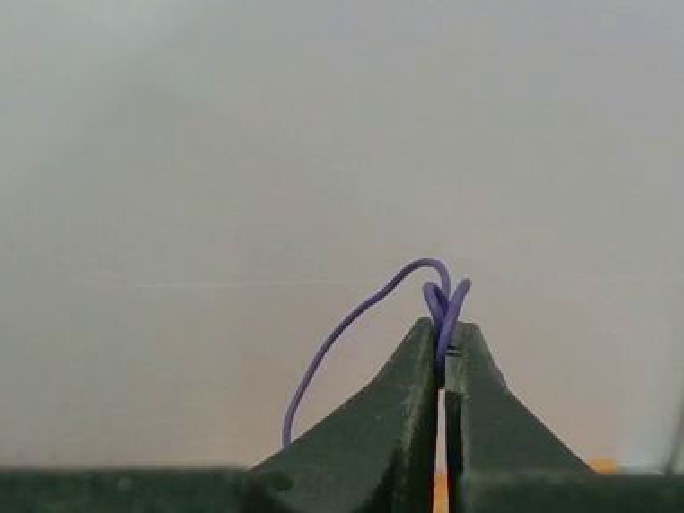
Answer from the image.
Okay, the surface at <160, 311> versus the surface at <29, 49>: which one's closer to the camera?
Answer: surface at <29, 49>
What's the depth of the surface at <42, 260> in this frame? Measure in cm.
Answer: 65.4
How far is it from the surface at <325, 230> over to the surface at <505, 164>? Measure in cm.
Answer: 15.4
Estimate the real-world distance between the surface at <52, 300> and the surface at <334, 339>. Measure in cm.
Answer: 22.9
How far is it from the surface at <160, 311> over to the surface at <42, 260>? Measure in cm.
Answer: 9.7
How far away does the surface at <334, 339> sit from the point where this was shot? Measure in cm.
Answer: 69.3
